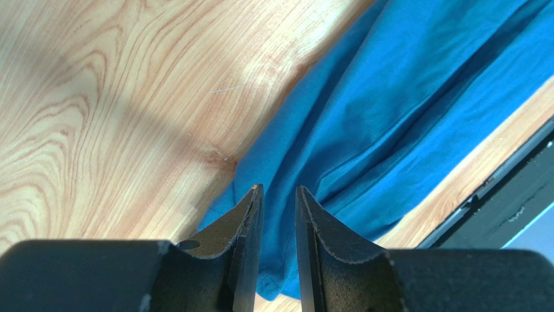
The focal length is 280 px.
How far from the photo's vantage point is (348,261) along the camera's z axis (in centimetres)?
4.0

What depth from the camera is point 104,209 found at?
0.678 feet

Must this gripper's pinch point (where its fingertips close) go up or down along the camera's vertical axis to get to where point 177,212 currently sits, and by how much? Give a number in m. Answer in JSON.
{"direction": "down", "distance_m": 0.025}

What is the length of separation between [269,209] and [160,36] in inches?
5.54

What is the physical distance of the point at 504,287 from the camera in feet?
0.10

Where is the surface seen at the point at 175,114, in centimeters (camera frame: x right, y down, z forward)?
(-7.1, -3.0, 19.0)

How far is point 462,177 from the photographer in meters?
0.32

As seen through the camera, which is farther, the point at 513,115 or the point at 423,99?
the point at 513,115

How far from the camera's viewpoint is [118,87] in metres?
0.17

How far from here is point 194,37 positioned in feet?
0.56

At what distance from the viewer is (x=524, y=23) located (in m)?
0.22

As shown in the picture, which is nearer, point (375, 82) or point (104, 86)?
point (104, 86)

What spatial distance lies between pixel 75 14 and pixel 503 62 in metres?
0.31

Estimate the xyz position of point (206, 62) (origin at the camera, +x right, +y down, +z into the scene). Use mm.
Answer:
(-48, -62, 181)

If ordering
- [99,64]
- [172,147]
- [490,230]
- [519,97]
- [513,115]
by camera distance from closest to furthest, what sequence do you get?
1. [99,64]
2. [172,147]
3. [519,97]
4. [513,115]
5. [490,230]

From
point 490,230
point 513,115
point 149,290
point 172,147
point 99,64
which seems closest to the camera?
point 149,290

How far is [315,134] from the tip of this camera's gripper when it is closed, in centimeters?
6.6

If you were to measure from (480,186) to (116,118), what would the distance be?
1.285 ft

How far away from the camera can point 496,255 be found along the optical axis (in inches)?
1.28

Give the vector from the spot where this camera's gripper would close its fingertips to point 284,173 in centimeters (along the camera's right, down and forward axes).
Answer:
(0.3, -0.8, 6.3)

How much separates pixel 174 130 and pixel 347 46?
5.22 inches

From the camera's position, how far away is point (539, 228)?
42.7 centimetres

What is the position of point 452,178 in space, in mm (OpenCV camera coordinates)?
(194, 23, 316)

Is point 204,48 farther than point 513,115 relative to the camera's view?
No

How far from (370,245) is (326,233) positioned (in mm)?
13

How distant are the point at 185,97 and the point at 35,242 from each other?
16.5 cm

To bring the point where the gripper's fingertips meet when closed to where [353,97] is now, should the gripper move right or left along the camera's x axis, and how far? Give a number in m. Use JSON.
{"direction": "right", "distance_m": 0.054}
